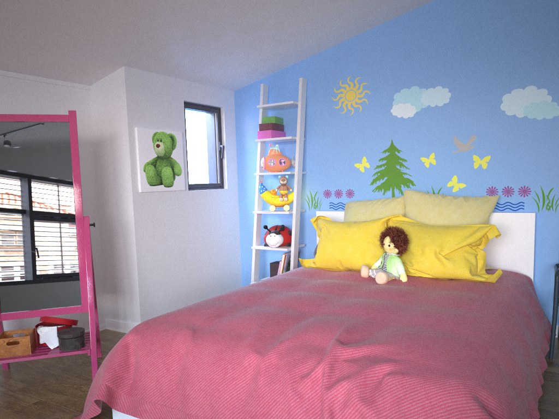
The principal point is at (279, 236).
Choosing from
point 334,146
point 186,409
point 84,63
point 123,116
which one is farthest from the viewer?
point 334,146

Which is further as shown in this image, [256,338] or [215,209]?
[215,209]

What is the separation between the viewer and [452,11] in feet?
10.6

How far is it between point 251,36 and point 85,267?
1810mm

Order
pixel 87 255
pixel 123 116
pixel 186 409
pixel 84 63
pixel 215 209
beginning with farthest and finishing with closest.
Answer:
pixel 215 209, pixel 123 116, pixel 84 63, pixel 87 255, pixel 186 409

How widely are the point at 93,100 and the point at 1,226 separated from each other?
1.21 meters

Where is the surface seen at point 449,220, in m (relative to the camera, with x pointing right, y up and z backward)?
(1.06, 0.10, -3.03)

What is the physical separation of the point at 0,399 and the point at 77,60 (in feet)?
6.52

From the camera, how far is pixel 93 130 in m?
3.44

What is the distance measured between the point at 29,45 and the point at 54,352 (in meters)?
1.69

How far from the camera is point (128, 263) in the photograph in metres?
3.40

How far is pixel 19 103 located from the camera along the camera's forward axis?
2989 millimetres

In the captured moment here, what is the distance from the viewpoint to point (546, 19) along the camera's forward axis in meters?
2.96

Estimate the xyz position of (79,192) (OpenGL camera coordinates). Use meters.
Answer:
(-1.13, 0.25, -2.72)

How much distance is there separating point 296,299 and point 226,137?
2195 mm

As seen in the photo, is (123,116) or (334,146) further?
(334,146)

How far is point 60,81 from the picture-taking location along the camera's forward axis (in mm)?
3202

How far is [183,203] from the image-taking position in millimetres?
3729

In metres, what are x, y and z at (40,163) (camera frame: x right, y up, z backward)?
(-1.32, 0.40, -2.67)

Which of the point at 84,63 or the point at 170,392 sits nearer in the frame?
the point at 170,392

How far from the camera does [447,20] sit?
3.25 meters

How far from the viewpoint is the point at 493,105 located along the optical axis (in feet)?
10.4

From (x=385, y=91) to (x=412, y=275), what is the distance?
1463 millimetres
